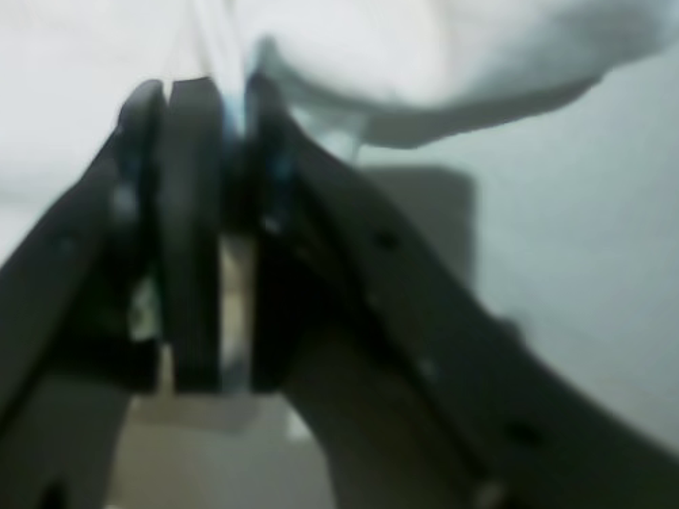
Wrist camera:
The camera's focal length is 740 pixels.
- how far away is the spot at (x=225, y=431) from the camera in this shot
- 18.3 centimetres.
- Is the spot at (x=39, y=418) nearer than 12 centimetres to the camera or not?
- Yes.
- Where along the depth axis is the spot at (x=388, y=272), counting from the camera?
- 8.1 centimetres.
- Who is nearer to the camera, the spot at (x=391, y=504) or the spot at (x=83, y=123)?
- The spot at (x=391, y=504).
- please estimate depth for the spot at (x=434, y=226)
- 16.5 centimetres.
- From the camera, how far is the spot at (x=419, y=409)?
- 6.7 centimetres.
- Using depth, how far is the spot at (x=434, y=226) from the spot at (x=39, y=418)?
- 11.1 centimetres.
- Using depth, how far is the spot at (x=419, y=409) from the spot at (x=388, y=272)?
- 1.8 centimetres.
